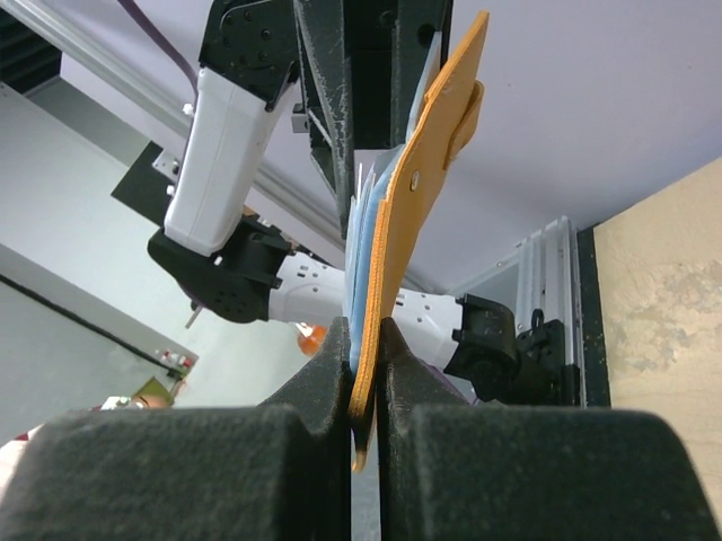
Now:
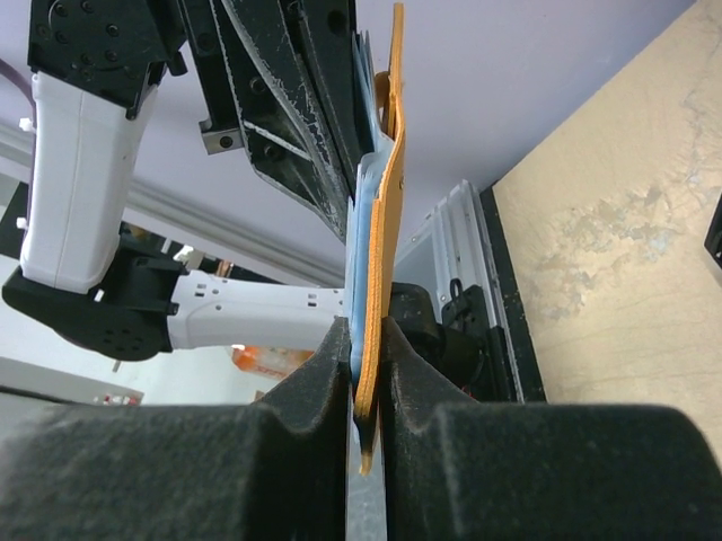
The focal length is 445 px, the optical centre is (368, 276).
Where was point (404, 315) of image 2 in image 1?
[485, 330]
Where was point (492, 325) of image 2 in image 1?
[568, 362]
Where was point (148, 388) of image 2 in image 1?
[203, 353]
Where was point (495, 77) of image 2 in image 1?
[622, 120]
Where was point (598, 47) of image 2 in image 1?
out of view
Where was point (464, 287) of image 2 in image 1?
[545, 320]
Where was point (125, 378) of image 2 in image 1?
[186, 339]
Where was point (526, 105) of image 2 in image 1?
[647, 153]
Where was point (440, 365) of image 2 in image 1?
[510, 388]
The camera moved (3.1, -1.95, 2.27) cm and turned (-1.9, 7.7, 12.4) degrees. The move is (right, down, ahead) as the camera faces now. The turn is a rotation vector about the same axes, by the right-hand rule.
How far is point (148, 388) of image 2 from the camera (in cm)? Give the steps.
Same point in image 1: (203, 353)
Lens distortion: small
Corrected for the turn = (203, 353) rotated by (1.9, -7.7, -12.4) degrees = (153, 384)
Disparity in x = 153 - 148 = 5 px, too small to triangulate
Estimated depth ~ 250.9 cm
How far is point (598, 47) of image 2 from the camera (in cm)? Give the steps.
Same point in image 1: out of view, so can't triangulate
Estimated depth ~ 51.5 cm
